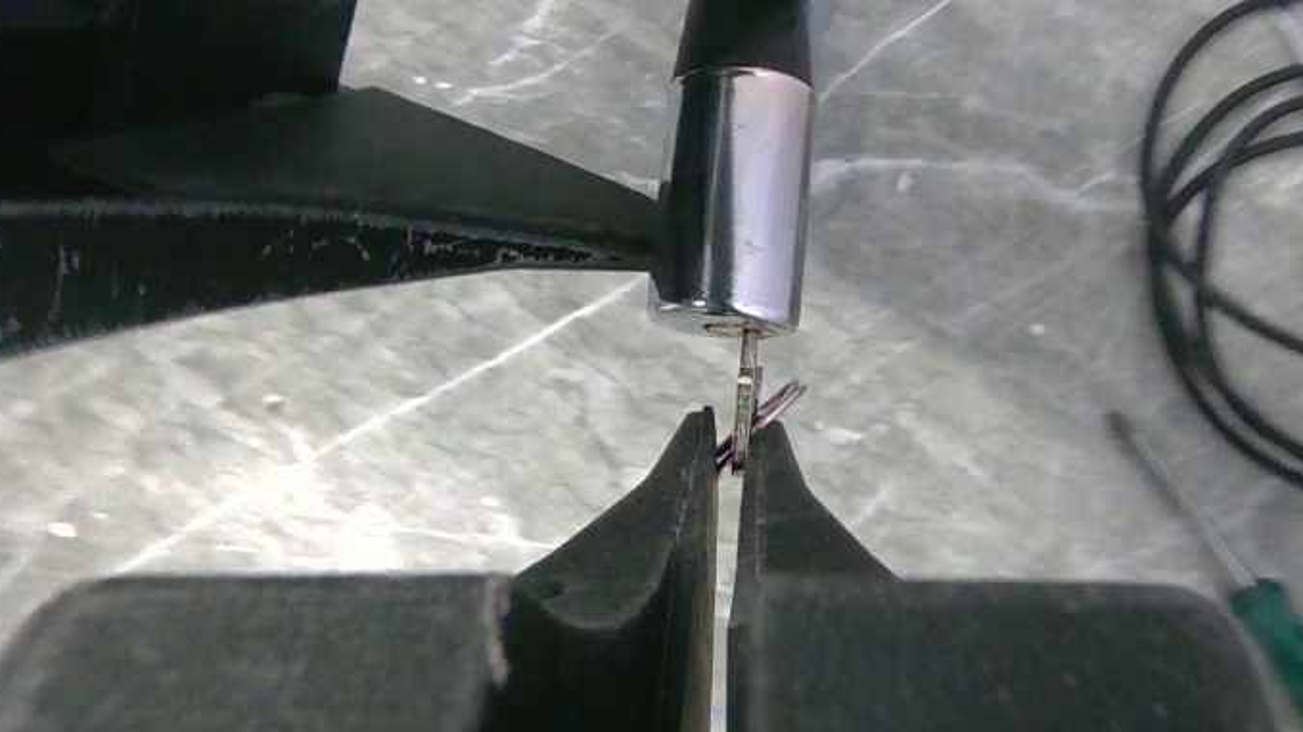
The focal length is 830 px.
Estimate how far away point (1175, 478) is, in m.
0.305
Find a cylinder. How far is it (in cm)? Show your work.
Position in the image: (732, 198)
Edge pixels: (668, 143), (810, 153)
Apparent size = sqrt((810 - 668)^2 + (153 - 143)^2) = 142 px
Actual size: about 2.2 cm
Distance from the camera = focal length * actual size / apparent size = 830 * 2.2 / 142 = 12.9 cm
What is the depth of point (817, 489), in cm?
31.2
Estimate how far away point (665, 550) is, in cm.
8.6
